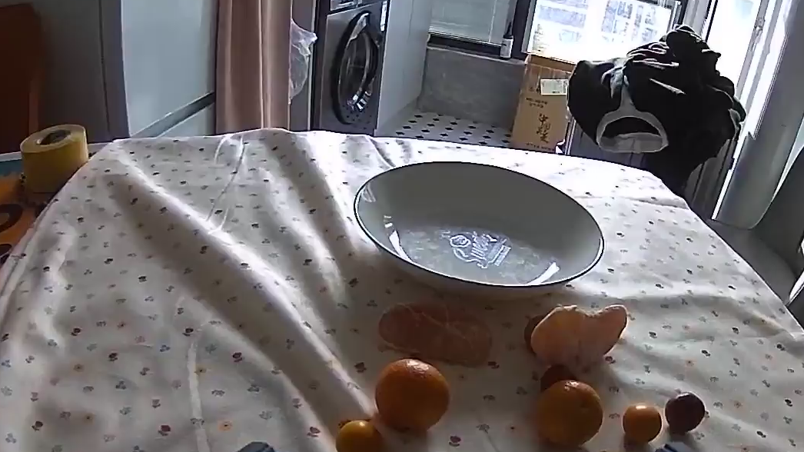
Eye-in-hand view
Pushing the whole tangerine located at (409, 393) to the yellow tape roll moves it, in depth from the camera, farther
Horizontal move in the image needed to bring the yellow tape roll to the whole tangerine: right.
Vertical direction of the yellow tape roll from the whole tangerine in the frame: up
